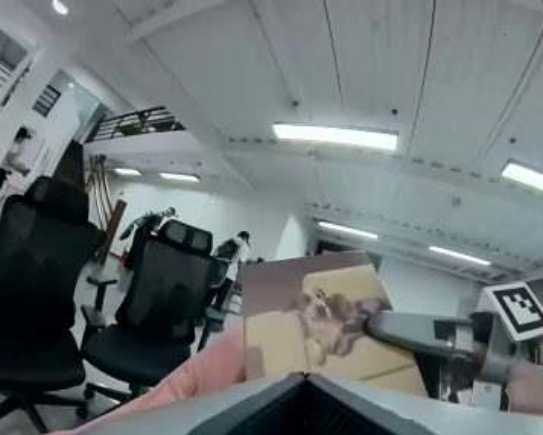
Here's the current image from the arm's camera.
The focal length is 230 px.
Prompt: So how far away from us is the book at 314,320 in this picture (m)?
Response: 0.20 metres

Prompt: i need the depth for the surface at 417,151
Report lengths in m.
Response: 2.46 metres

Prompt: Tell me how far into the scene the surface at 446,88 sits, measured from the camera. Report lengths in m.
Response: 1.62 metres

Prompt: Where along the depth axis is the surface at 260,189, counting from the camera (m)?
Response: 4.92 metres

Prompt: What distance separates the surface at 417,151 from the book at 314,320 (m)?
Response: 2.98 metres

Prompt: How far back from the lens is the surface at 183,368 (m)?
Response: 0.59 metres

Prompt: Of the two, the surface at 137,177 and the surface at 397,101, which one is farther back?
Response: The surface at 137,177

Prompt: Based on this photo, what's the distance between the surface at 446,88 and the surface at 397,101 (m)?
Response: 0.48 metres

